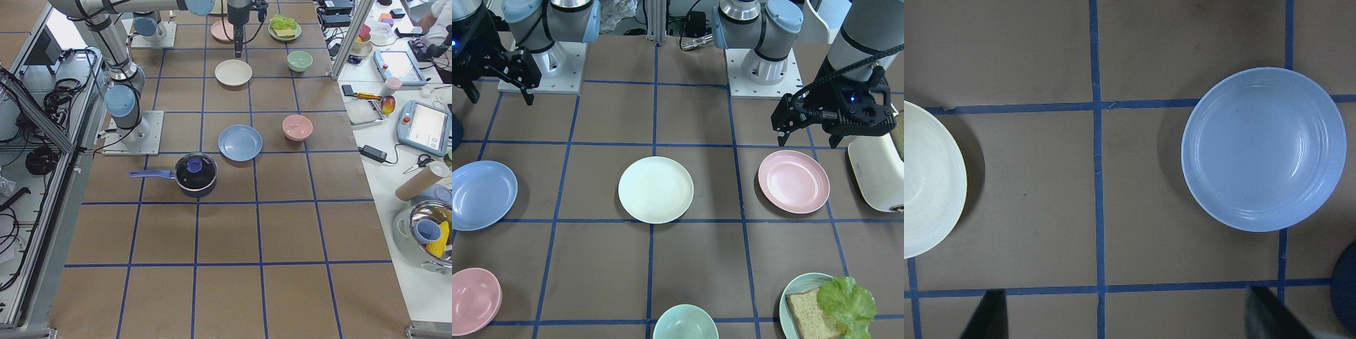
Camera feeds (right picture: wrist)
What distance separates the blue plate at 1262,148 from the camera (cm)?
49.3 centimeters.
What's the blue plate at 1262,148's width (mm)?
199 millimeters.
